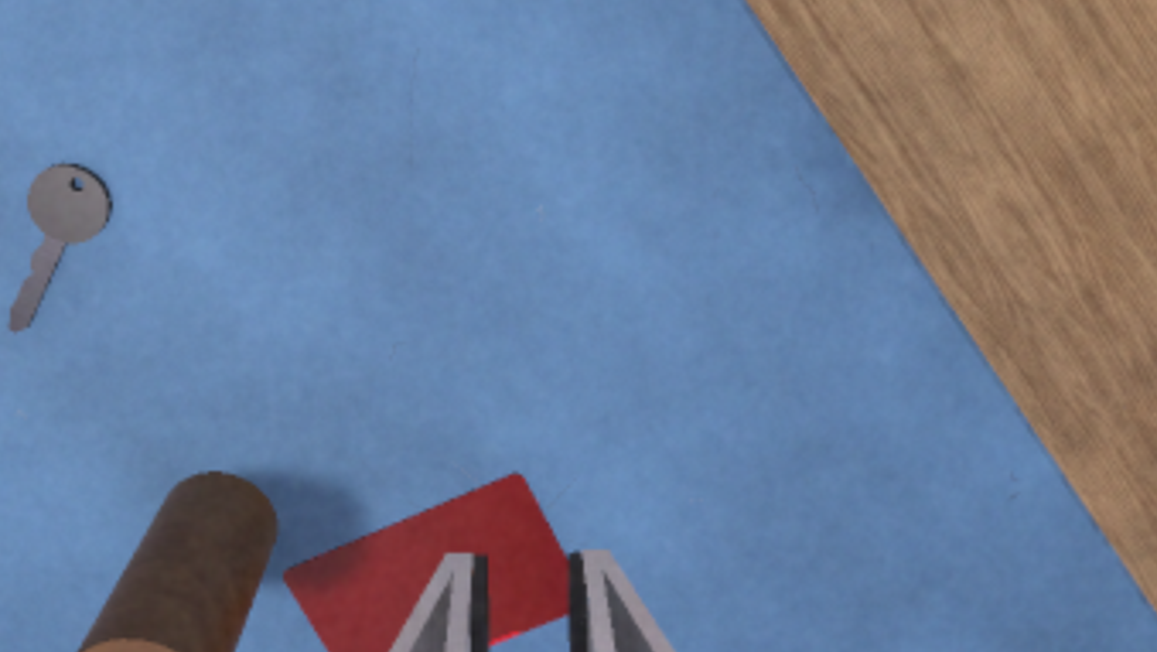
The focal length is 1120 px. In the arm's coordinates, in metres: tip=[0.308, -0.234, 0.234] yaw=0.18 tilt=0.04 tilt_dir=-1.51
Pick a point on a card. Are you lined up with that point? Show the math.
Card: pixel (404, 554)
Going straight down, the gripper lands at: (522, 246)
Error right in the picture ~ -0.040 m
Error up in the picture ~ -0.102 m
Picture right, in the arm's axes = (cos(yaw), sin(yaw)) = (cos(0.18), sin(0.18)) = (0.984, 0.179)
Picture up, in the arm's axes = (-sin(yaw), cos(yaw)) = (-0.179, 0.984)
Move = error right * picture right + error up * picture up = -0.040 * (0.984, 0.179) + (-0.102) * (-0.179, 0.984) = (-0.021, -0.108) m
New position = tip + move = (0.308, -0.234) + (-0.021, -0.108) = (0.287, -0.342) m
Distance to move = sqrt((-0.021)**2 + (-0.108)**2) = 0.110 m
Lined up (within 0.02 m)? 0.110 >= 0.02, so no
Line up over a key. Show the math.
Key: pixel (59, 227)
Going straight down, the gripper lands at: (522, 246)
Error right in the picture ~ -0.133 m
Error up in the picture ~ 0.010 m
Picture right, in the arm's axes = (cos(yaw), sin(yaw)) = (cos(0.18), sin(0.18)) = (0.984, 0.179)
Picture up, in the arm's axes = (-sin(yaw), cos(yaw)) = (-0.179, 0.984)
Move = error right * picture right + error up * picture up = -0.133 * (0.984, 0.179) + 0.010 * (-0.179, 0.984) = (-0.133, -0.014) m
New position = tip + move = (0.308, -0.234) + (-0.133, -0.014) = (0.175, -0.248) m
Distance to move = sqrt((-0.133)**2 + (-0.014)**2) = 0.134 m
Lined up already (within 0.02 m)? 0.134 >= 0.02, so no
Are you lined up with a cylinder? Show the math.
Cylinder: pixel (172, 622)
Going straight down, the gripper lands at: (522, 246)
Error right in the picture ~ -0.090 m
Error up in the picture ~ -0.074 m
Picture right, in the arm's axes = (cos(yaw), sin(yaw)) = (cos(0.18), sin(0.18)) = (0.984, 0.179)
Picture up, in the arm's axes = (-sin(yaw), cos(yaw)) = (-0.179, 0.984)
Move = error right * picture right + error up * picture up = -0.090 * (0.984, 0.179) + (-0.074) * (-0.179, 0.984) = (-0.075, -0.089) m
New position = tip + move = (0.308, -0.234) + (-0.075, -0.089) = (0.233, -0.323) m
Distance to move = sqrt((-0.075)**2 + (-0.089)**2) = 0.116 m
Lined up (within 0.02 m)? 0.116 >= 0.02, so no
